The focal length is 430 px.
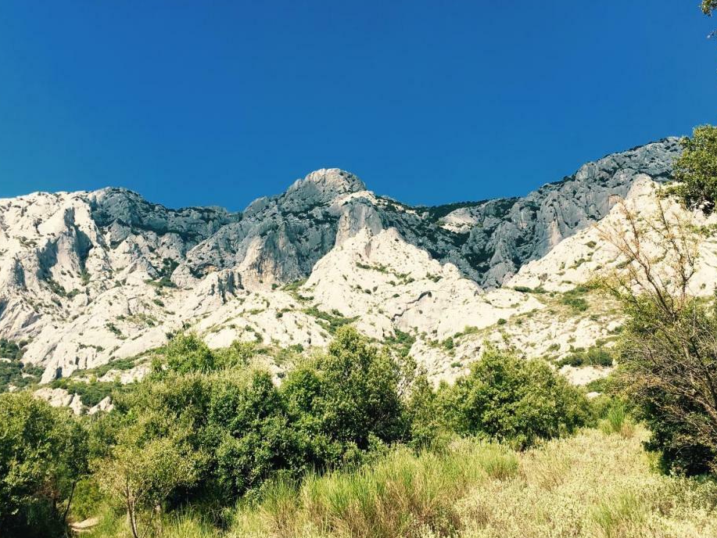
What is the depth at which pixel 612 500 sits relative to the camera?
8.62 metres

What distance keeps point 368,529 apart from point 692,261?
949cm

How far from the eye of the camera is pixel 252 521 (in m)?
10.8

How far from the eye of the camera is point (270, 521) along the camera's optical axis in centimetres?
1035

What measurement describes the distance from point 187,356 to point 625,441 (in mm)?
31757

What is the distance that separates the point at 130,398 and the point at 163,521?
1717cm

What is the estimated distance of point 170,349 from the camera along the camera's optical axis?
37.7m

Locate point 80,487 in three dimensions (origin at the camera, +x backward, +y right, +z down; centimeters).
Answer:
(-3504, -2169, 1720)

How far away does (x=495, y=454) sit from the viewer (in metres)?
12.9

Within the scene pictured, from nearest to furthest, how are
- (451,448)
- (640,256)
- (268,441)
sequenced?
(640,256)
(451,448)
(268,441)

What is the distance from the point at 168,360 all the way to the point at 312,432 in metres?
22.2

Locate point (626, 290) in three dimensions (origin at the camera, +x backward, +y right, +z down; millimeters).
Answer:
(-10325, 6709, 541)

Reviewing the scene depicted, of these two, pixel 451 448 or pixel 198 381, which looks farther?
pixel 198 381

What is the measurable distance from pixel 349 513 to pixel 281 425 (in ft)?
39.9

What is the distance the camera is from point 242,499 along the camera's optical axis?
61.0 feet

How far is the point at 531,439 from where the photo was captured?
108ft

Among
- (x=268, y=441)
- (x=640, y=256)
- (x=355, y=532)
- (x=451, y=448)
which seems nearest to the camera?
(x=355, y=532)

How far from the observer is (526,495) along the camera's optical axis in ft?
30.7

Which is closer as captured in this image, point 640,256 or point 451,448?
point 640,256

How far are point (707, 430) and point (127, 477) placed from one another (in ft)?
64.8

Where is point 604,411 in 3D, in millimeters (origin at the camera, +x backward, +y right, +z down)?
(-47899, 28536, 16508)

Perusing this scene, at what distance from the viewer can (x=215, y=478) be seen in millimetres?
20281
